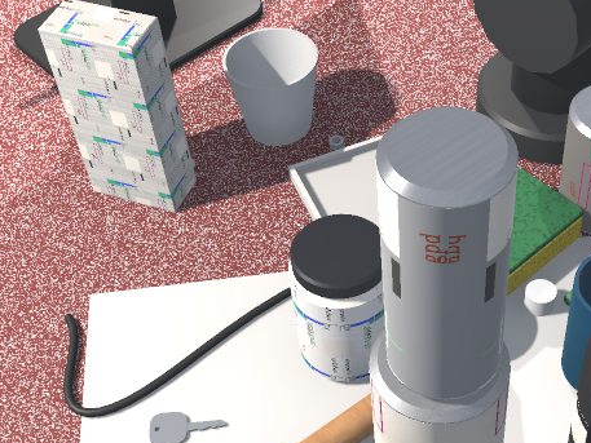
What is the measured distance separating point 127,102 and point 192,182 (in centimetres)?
12.4

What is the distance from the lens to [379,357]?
50.0cm

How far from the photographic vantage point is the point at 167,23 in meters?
1.117

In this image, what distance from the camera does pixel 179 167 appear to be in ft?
3.066

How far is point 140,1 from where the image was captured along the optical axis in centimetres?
107.9

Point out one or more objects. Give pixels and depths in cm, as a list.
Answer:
- cap (539, 297): 82.5 cm
- key (176, 428): 79.5 cm
- box (120, 102): 86.8 cm

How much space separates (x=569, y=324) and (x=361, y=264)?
0.518 feet

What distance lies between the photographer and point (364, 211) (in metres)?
0.925

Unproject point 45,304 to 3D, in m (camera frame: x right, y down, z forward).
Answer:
(-0.204, 0.068, 0.893)

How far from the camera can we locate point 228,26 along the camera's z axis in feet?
3.625

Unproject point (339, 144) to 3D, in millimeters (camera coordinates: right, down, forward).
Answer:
(40, -70, 978)

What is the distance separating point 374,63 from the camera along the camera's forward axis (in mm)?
1060

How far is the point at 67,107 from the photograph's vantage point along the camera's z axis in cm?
90.2
